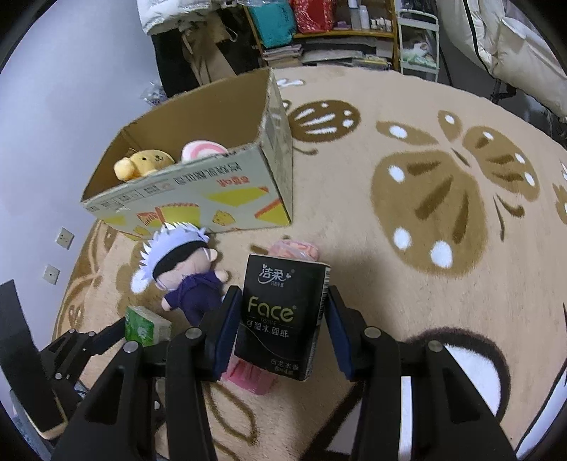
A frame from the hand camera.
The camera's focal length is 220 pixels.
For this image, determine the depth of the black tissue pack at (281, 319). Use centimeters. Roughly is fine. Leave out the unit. 11
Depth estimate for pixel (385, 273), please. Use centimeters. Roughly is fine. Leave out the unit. 18
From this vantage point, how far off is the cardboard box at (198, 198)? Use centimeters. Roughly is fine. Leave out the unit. 18
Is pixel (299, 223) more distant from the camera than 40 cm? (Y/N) N.
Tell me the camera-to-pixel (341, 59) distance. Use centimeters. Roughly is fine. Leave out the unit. 81
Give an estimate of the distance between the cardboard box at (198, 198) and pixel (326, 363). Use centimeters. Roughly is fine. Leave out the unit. 18
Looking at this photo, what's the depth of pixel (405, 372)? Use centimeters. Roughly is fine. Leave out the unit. 6
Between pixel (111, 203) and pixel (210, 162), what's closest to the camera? pixel (210, 162)
